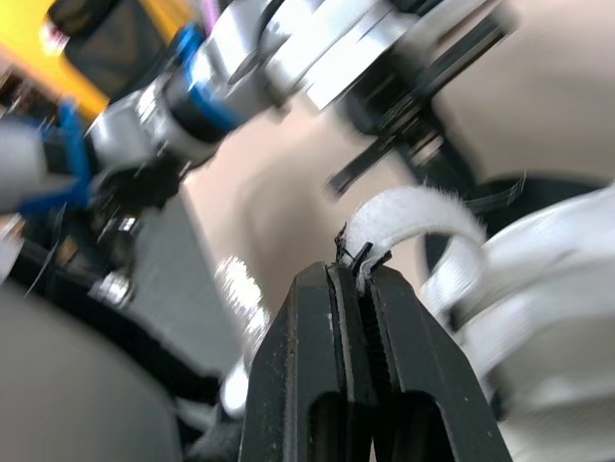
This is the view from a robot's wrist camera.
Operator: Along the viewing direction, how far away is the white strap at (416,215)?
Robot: 8.6cm
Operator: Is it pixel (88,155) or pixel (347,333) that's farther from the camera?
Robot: pixel (88,155)
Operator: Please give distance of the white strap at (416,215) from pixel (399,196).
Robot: 0.7cm
